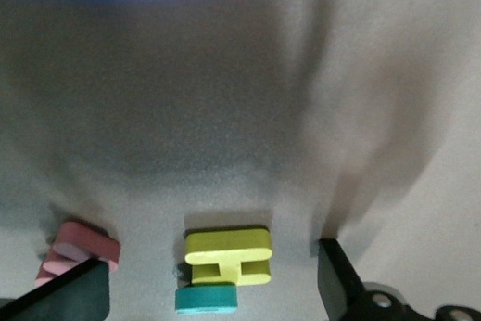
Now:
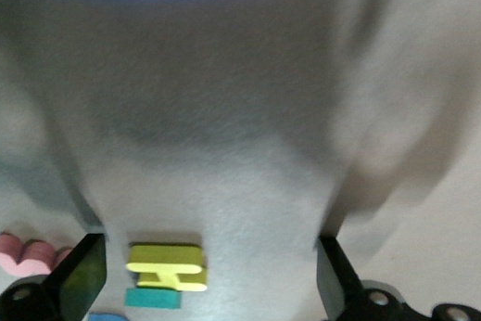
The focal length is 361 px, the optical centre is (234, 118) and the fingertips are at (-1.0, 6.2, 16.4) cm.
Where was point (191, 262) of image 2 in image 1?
[261, 245]
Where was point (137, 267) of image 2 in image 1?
[196, 259]
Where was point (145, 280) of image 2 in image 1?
[202, 276]
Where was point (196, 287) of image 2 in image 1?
[260, 279]
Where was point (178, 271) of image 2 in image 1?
[243, 259]
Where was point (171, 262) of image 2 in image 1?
[237, 247]
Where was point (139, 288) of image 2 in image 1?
[193, 287]
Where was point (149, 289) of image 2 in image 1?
[205, 287]
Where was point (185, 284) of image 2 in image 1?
[248, 276]
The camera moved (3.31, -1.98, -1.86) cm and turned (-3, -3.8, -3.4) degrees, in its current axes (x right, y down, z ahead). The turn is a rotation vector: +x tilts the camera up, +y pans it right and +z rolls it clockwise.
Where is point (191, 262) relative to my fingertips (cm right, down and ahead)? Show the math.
Same point in image 1: (261, 245)
Lens distortion: small
Corrected for the turn = (261, 245) rotated by (3, 3.8, 3.4) degrees = (278, 227)
Parallax in x = 278 - 191 = 87 px
Pixels from centre = 278 - 234 = 44 px
Depth = (focal length · move right - pixels from centre · move ahead) / parallax = (361 · 3.31 - 44 · (-1.86)) / 87 = (1194.91 - (-81.84)) / 87 = 1276.75 / 87 = 14.7 cm
Right of the camera = (x - centre x) · depth / focal length = (191 - 234) · 14.7 / 361 = -1.8 cm
Down from the camera = (y - centre y) · depth / focal length = (262 - 118) · 14.7 / 361 = 5.9 cm
From the fingertips = (right, down, depth) - fingertips = (-1.8, 5.9, 14.7) - (-1.0, 6.2, 16.4) = (-0.8, -0.3, -1.7) cm
Between the fingers? yes
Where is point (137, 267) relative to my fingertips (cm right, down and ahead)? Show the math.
Same point in image 1: (196, 259)
Lens distortion: small
Corrected for the turn = (196, 259) rotated by (3, 3.8, 3.4) degrees = (213, 235)
Parallax in x = 213 - 137 = 76 px
Pixels from centre = 213 - 234 = -21 px
Depth = (focal length · move right - pixels from centre · move ahead) / parallax = (361 · 3.31 - (-21) · (-1.86)) / 76 = (1194.91 - 39.06) / 76 = 1155.85 / 76 = 15.2 cm
Right of the camera = (x - centre x) · depth / focal length = (137 - 234) · 15.2 / 361 = -4.1 cm
Down from the camera = (y - centre y) · depth / focal length = (267 - 118) · 15.2 / 361 = 6.3 cm
From the fingertips = (right, down, depth) - fingertips = (-4.1, 6.3, 15.2) - (-1.0, 6.2, 16.4) = (-3.1, 0.1, -1.2) cm
Between the fingers? maybe
